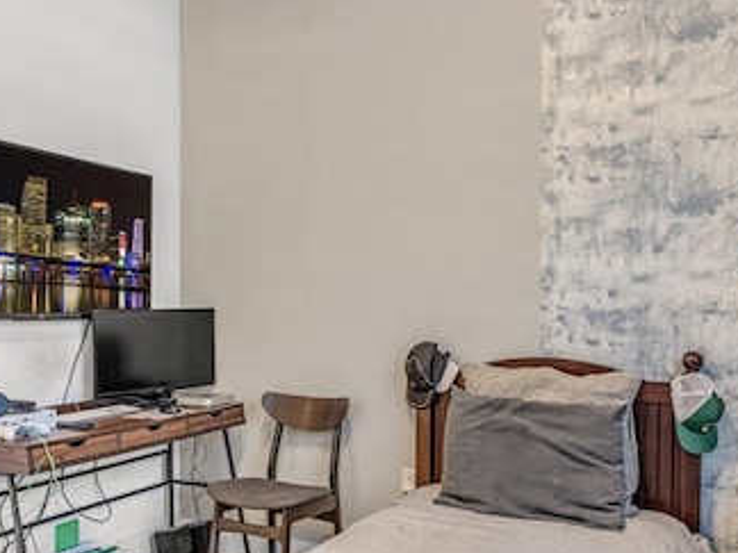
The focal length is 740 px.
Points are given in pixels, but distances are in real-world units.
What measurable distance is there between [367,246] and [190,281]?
42.1 inches

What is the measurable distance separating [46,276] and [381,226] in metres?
1.42

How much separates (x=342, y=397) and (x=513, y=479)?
1.14m

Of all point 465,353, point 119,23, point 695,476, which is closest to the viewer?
point 695,476

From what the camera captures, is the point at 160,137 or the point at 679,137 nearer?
the point at 679,137

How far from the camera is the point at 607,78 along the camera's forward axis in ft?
9.45

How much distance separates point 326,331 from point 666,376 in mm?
1514

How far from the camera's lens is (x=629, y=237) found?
280cm

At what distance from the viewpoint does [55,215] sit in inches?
126

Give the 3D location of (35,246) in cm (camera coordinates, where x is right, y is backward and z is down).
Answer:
(-136, -312, -11)

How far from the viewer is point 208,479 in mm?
3796

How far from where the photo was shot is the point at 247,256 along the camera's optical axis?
371 cm

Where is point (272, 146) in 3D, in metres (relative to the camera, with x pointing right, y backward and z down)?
(-0.46, -3.66, -0.62)

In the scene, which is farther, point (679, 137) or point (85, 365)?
point (85, 365)

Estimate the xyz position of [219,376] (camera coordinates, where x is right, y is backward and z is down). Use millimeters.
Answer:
(-749, -3768, 513)

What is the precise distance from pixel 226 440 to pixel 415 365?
1.19m

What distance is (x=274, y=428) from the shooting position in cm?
361

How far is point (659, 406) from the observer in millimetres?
2646

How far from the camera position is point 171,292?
3.88 metres

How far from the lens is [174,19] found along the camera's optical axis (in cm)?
396

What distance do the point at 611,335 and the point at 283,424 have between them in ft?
5.03

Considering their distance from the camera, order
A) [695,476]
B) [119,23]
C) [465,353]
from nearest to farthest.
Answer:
[695,476], [465,353], [119,23]
